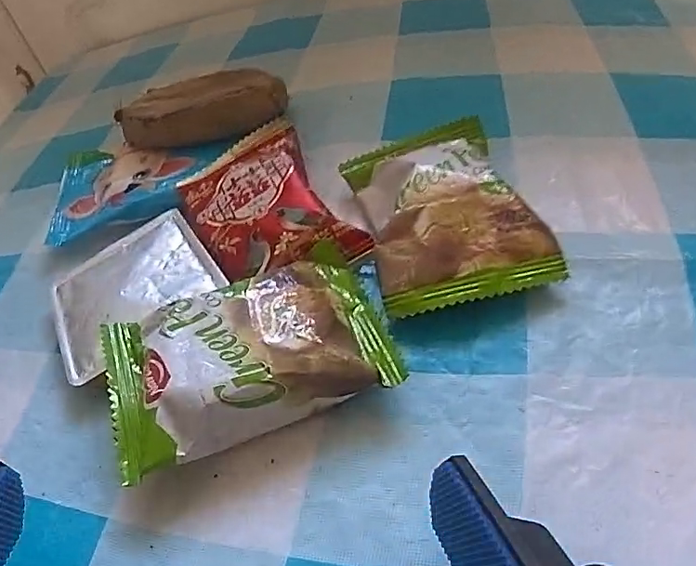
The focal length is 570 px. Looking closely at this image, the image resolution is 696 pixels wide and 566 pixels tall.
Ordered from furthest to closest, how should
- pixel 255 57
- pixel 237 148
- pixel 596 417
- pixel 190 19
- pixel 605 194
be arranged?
pixel 190 19 → pixel 255 57 → pixel 237 148 → pixel 605 194 → pixel 596 417

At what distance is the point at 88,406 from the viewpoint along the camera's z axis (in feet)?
0.57

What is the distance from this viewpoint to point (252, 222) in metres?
0.20

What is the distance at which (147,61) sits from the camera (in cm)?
38.2

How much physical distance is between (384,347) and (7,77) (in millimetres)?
540

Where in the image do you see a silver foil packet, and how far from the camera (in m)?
(127, 280), 0.199 m

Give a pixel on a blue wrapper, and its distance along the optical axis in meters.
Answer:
[118, 187], 0.240 meters

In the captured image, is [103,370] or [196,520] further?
[103,370]

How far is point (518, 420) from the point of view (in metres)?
0.14

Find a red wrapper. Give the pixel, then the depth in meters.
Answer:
(276,210), 0.193 meters

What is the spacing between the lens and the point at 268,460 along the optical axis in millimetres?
151

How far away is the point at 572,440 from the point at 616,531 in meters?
0.03

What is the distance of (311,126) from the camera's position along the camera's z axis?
262mm

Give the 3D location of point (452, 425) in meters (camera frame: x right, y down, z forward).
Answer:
(0.029, 0.037, 0.148)

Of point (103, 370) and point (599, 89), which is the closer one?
point (103, 370)

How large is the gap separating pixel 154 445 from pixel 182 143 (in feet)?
0.49

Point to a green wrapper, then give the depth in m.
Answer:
(248,363), 0.147 m

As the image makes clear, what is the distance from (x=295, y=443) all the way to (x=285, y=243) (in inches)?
2.63

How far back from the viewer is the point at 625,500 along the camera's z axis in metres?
0.12

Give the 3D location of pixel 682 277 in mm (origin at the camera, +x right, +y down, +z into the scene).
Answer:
(109, -3, 163)

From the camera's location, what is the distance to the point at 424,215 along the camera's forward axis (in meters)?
0.18
